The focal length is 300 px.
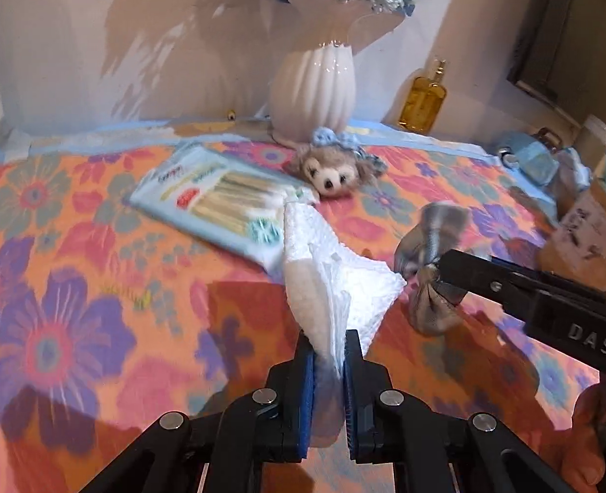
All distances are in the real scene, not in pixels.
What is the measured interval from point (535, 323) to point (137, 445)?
133 millimetres

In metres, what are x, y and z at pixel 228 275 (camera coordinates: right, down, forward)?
(-0.046, 0.018, 0.181)

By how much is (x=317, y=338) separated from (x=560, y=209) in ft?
1.486

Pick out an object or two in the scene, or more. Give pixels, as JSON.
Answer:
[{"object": "white paper towel", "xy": [330, 277]}, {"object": "floral cloth", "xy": [61, 326]}]

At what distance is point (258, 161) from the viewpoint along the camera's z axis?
0.277 meters

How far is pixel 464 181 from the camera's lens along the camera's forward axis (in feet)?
1.111

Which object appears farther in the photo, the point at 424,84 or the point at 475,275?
the point at 424,84

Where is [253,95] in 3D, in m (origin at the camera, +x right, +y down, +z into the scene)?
(-0.069, -0.200, 0.363)

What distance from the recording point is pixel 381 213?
10.10 inches

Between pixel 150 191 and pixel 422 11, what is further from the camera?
pixel 422 11

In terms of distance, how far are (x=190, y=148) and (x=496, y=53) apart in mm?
531

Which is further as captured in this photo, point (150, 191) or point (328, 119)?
point (328, 119)

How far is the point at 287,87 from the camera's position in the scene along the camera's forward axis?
0.860ft

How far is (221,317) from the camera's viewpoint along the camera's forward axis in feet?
0.527

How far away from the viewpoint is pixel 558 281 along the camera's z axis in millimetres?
138

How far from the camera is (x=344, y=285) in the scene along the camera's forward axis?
12.9cm

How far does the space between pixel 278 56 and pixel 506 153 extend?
461mm

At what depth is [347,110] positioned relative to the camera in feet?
0.935
